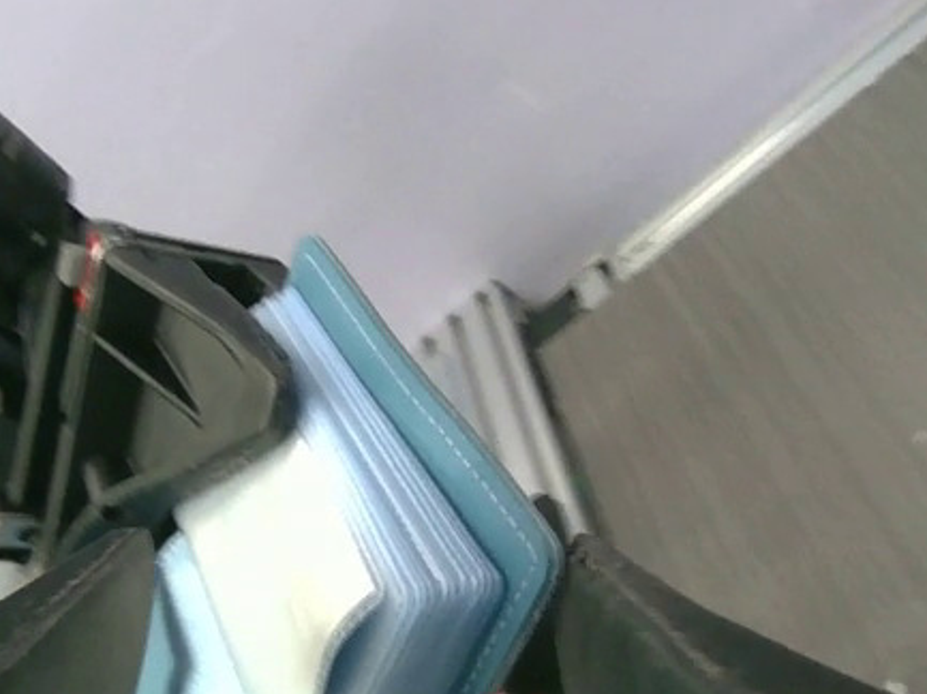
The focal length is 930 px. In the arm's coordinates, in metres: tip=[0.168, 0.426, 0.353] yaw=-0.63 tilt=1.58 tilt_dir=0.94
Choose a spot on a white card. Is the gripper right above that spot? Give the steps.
White card: pixel (272, 566)
Where the gripper would land: (346, 550)
Gap right in the image ≈ -0.022 m
Gap up in the image ≈ 0.009 m
Image right, in the arm's axes = (cos(yaw), sin(yaw)) = (cos(-0.63), sin(-0.63)) = (0.808, -0.589)
Image up, in the arm's axes = (-sin(yaw), cos(yaw)) = (0.589, 0.808)
Move = gap right · image right + gap up · image up = -0.022 · (0.808, -0.589) + 0.009 · (0.589, 0.808) = (-0.012, 0.020) m
Goal = tip + move = (0.168, 0.426) + (-0.012, 0.020) = (0.156, 0.446) m
Length of the move = √((-0.012)² + 0.020²) = 0.023 m
Lined up (within 0.02 m)? 0.023 ≥ 0.02, so no
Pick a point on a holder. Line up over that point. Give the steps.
Holder: pixel (476, 491)
Where the gripper would land: (346, 550)
Gap right in the image ≈ 0.023 m
Gap up in the image ≈ 0.002 m
Image right, in the arm's axes = (cos(yaw), sin(yaw)) = (cos(-0.63), sin(-0.63)) = (0.808, -0.589)
Image up, in the arm's axes = (-sin(yaw), cos(yaw)) = (0.589, 0.808)
Move = gap right · image right + gap up · image up = 0.023 · (0.808, -0.589) + 0.002 · (0.589, 0.808) = (0.020, -0.012) m
Goal = tip + move = (0.168, 0.426) + (0.020, -0.012) = (0.188, 0.414) m
Length of the move = √(0.020² + (-0.012)²) = 0.023 m
Already lined up (within 0.02 m)? 0.023 ≥ 0.02, so no
